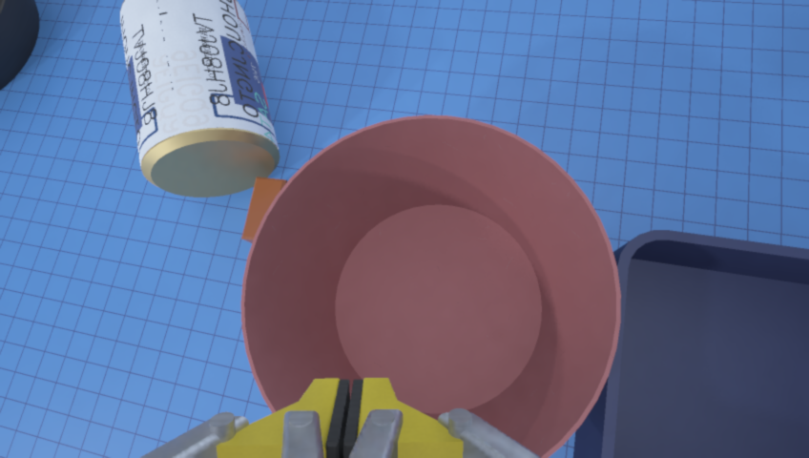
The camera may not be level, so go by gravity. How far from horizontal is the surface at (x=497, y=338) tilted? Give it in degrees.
Approximately 0°
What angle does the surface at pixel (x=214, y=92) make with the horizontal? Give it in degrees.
Approximately 37°
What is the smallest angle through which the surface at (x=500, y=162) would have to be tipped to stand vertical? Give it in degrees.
Approximately 11°
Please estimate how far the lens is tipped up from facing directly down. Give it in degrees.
Approximately 17°
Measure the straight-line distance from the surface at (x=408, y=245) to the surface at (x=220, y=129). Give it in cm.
Approximately 11.9 cm
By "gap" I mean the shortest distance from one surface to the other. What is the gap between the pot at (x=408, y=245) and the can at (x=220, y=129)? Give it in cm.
Approximately 5.1 cm
